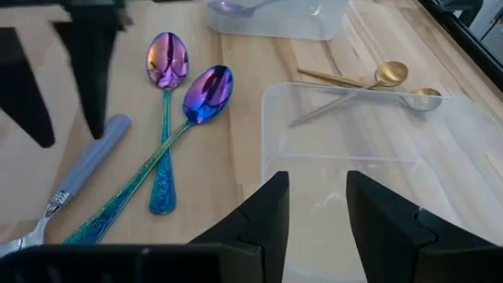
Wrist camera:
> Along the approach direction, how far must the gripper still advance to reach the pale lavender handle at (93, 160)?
That'd be 12.0 cm.
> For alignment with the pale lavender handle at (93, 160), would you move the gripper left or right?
Hmm, left.
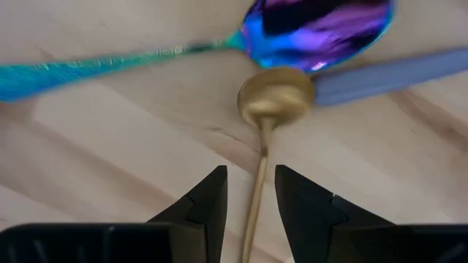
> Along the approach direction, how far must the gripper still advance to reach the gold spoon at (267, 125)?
That'd be 2.6 cm.
